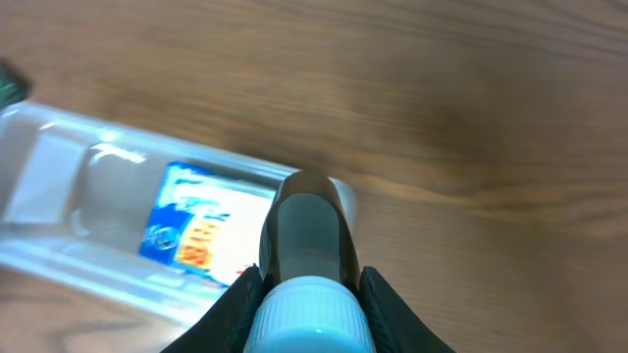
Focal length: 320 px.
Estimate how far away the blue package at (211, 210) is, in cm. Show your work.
Physical size ≈ 10.0 cm
Endpoints: (191, 272), (224, 175)
Size in pixels = √((224 - 191)² + (272 - 175)²) = 102 px
Depth = focal length × physical size / size in pixels = 320 × 10.0 / 102 = 31.4 cm
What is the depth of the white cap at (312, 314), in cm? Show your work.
Physical size ≈ 2.5 cm
Endpoints: (256, 314), (363, 314)
Size in pixels = 363 - 256 = 107 px
Depth = focal length × physical size / size in pixels = 320 × 2.5 / 107 = 7.5 cm
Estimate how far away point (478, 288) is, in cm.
31.6
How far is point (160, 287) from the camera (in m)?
0.341
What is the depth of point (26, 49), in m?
0.403
